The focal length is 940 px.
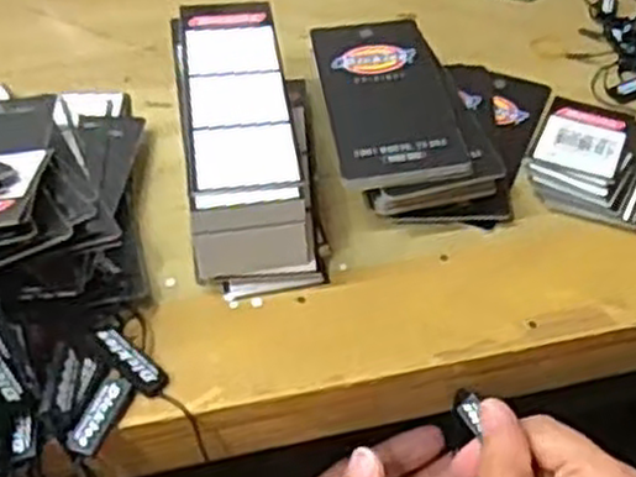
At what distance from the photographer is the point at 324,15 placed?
485mm

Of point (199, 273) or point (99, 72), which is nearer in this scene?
point (199, 273)

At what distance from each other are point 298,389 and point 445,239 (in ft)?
0.290

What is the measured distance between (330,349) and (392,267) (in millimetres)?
44

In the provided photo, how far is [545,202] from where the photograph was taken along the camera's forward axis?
37.8 centimetres

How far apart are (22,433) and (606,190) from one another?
23.1cm

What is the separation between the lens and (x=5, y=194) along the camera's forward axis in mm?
308

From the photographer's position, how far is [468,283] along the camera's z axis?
0.348 meters

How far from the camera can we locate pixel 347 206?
1.232 ft

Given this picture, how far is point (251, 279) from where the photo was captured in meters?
0.352

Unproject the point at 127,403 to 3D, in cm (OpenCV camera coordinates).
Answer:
(-6.0, 5.3, 31.3)

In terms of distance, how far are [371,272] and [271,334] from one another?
0.150 feet

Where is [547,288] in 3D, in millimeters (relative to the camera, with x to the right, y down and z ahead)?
(87, 19, 346)

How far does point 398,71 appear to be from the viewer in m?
0.404

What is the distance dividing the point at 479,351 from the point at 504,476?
1.82 inches

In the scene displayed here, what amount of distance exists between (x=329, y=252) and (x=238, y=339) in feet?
0.167

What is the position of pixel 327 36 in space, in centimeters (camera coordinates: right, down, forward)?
(0.5, -9.1, 42.6)

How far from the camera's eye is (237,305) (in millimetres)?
345

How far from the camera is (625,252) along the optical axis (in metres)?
0.358
